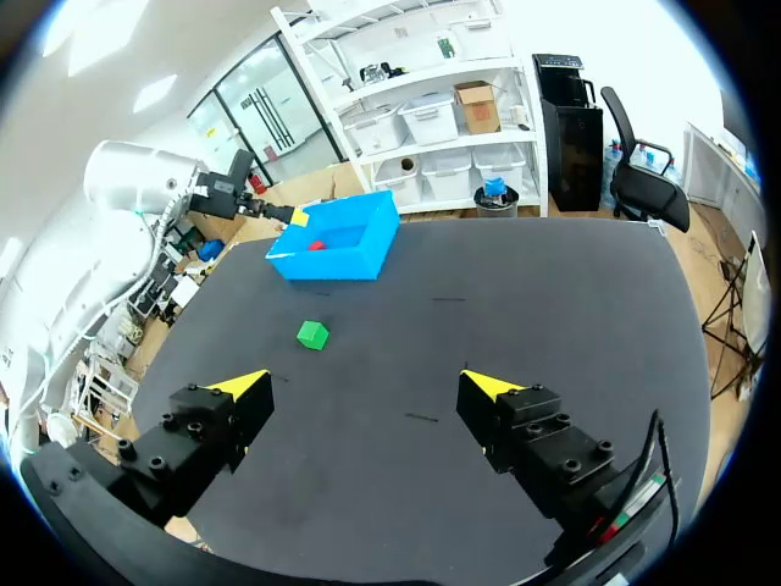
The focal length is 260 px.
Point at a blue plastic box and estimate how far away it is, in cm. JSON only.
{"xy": [356, 226], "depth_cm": 54.6}
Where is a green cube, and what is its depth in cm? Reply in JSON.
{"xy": [313, 335], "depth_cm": 35.0}
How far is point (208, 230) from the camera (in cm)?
296.0
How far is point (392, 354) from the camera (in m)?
0.32
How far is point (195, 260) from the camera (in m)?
3.02
